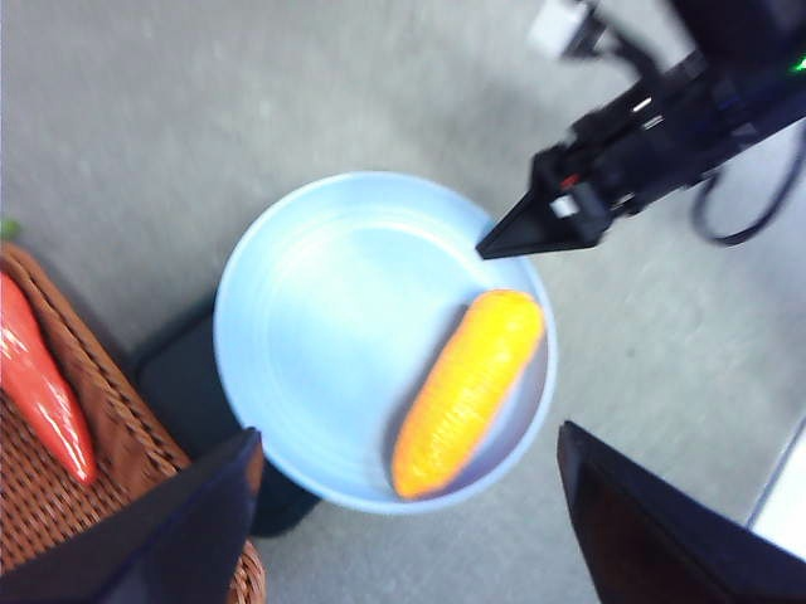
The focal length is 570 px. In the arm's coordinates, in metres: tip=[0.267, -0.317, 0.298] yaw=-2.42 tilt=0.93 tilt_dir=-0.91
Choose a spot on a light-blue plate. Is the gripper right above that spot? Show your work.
Light-blue plate: pixel (354, 277)
Going straight down, the gripper lands at: (380, 589)
Gap right in the picture ≈ -0.027 m
Gap up in the picture ≈ 0.204 m
Picture right, in the arm's axes = (cos(yaw), sin(yaw)) = (cos(-2.42), sin(-2.42)) = (-0.751, -0.661)
Picture up, in the arm's axes = (-sin(yaw), cos(yaw)) = (0.661, -0.751)
Move = gap right × picture right + gap up × picture up = -0.027 × (-0.751, -0.661) + 0.204 × (0.661, -0.751) = (0.155, -0.135) m
Goal = tip + move = (0.267, -0.317) + (0.155, -0.135) = (0.422, -0.452) m
Length of the move = √(0.155² + (-0.135)²) = 0.206 m
Lined up (within 0.02 m)? 0.206 ≥ 0.02, so no
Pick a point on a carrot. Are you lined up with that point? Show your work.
Carrot: pixel (482, 359)
Going straight down, the gripper lands at: (380, 589)
Gap right in the picture ≈ 0.058 m
Gap up in the picture ≈ 0.120 m
Picture right, in the arm's axes = (cos(yaw), sin(yaw)) = (cos(-2.42), sin(-2.42)) = (-0.751, -0.661)
Picture up, in the arm's axes = (-sin(yaw), cos(yaw)) = (0.661, -0.751)
Move = gap right × picture right + gap up × picture up = 0.058 × (-0.751, -0.661) + 0.120 × (0.661, -0.751) = (0.036, -0.128) m
Goal = tip + move = (0.267, -0.317) + (0.036, -0.128) = (0.303, -0.445) m
Length of the move = √(0.036² + (-0.128)²) = 0.133 m
Lined up (within 0.02 m)? 0.133 ≥ 0.02, so no
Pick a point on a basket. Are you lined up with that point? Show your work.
Basket: pixel (45, 508)
Going straight down, the gripper lands at: (380, 589)
Gap right in the picture ≈ -0.204 m
Gap up in the picture ≈ 0.040 m
Picture right, in the arm's axes = (cos(yaw), sin(yaw)) = (cos(-2.42), sin(-2.42)) = (-0.751, -0.661)
Picture up, in the arm's axes = (-sin(yaw), cos(yaw)) = (0.661, -0.751)
Move = gap right × picture right + gap up × picture up = -0.204 × (-0.751, -0.661) + 0.040 × (0.661, -0.751) = (0.180, 0.105) m
Goal = tip + move = (0.267, -0.317) + (0.180, 0.105) = (0.447, -0.212) m
Length of the move = √(0.180² + 0.105²) = 0.208 m
Lined up (within 0.02 m)? 0.208 ≥ 0.02, so no
